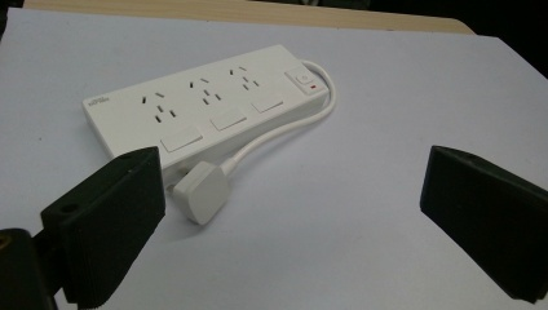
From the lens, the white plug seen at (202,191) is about 19 centimetres away.
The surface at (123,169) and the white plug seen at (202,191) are 12 centimetres apart.
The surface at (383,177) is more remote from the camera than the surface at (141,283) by 10 centimetres.
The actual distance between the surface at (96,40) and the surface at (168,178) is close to 19 centimetres.
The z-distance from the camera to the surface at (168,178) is 21 centimetres.
